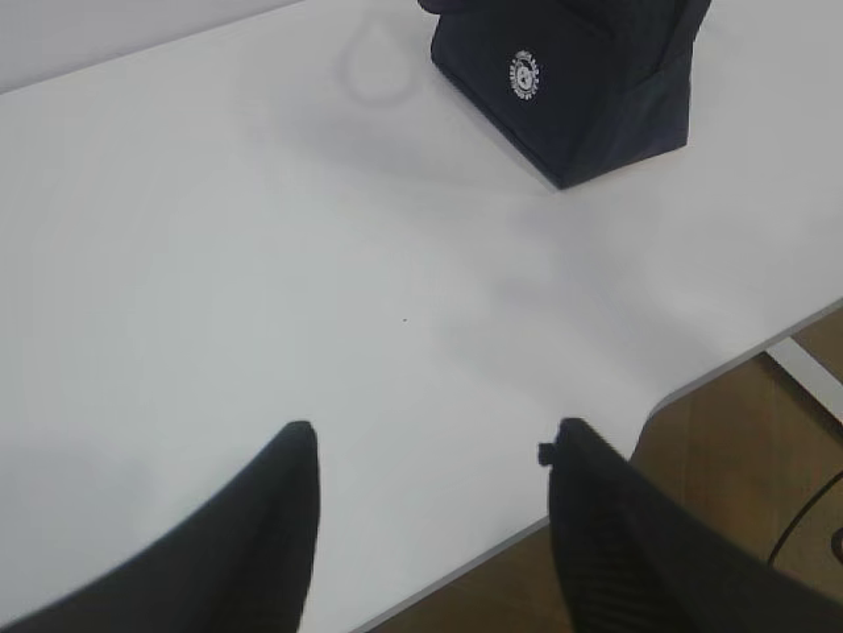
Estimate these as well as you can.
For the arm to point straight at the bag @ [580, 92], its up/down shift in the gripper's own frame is 0.041m up.
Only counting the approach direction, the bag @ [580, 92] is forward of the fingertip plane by 0.375m.
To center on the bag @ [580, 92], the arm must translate right.
